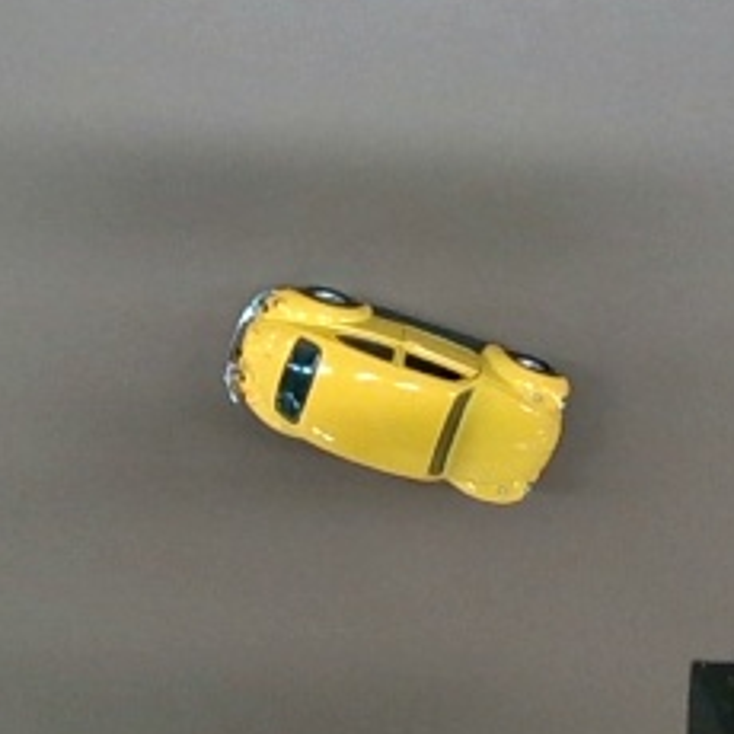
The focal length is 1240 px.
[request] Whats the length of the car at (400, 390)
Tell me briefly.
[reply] close to 0.107 m
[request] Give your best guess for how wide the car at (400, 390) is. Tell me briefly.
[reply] roughly 0.046 m
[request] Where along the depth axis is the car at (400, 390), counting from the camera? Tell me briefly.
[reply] 0.374 m from the camera.
